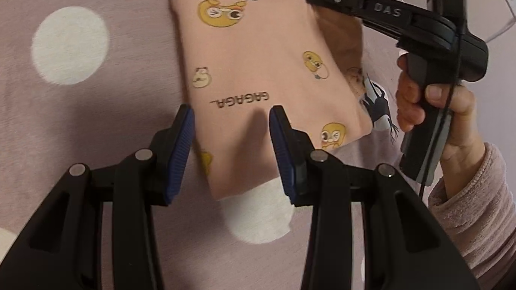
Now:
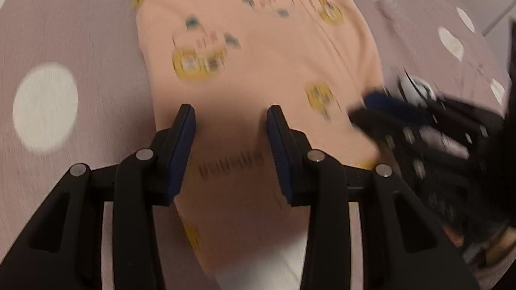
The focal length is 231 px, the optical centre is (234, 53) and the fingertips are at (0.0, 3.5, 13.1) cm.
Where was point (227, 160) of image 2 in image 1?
[241, 96]
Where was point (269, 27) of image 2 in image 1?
[277, 1]
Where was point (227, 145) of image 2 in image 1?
[242, 84]
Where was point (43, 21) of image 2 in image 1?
out of view
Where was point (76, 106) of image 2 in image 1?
[106, 45]
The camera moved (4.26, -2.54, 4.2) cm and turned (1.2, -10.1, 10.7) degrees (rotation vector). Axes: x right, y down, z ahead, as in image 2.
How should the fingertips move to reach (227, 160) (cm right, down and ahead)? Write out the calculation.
In image 1: (241, 96)
Lens distortion: small
Without the rotation = (241, 96) rotated by (-1.2, 10.1, -10.7) degrees = (291, 96)
Disparity in x = 291 - 227 = 64 px
Pixels from centre = 291 - 234 = 57 px
Depth = (focal length · move right - pixels from centre · move ahead) / disparity = (231 · 4.26 - 57 · 4.2) / 64 = (984.06 - 239.4) / 64 = 744.66 / 64 = 11.6 cm
Right of the camera ≈ -0.4 cm
Down from the camera ≈ 5.8 cm
Offset = (right, down, depth) - fingertips = (-0.4, 5.8, 11.6) - (0.0, 3.5, 13.1) = (-0.4, 2.3, -1.5) cm
Would closing now pinch that exact spot? no
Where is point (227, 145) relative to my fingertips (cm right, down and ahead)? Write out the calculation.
In image 1: (242, 84)
Lens distortion: small
Without the rotation = (242, 84) rotated by (-1.2, 10.1, -10.7) degrees = (290, 84)
Disparity in x = 290 - 227 = 63 px
Pixels from centre = 290 - 234 = 56 px
Depth = (focal length · move right - pixels from centre · move ahead) / disparity = (231 · 4.26 - 56 · 4.2) / 63 = (984.06 - 235.2) / 63 = 748.86 / 63 = 11.9 cm
Right of the camera ≈ -0.4 cm
Down from the camera ≈ 5.0 cm
Offset = (right, down, depth) - fingertips = (-0.4, 5.0, 11.9) - (0.0, 3.5, 13.1) = (-0.4, 1.5, -1.2) cm
Would closing now pinch that exact spot? maybe
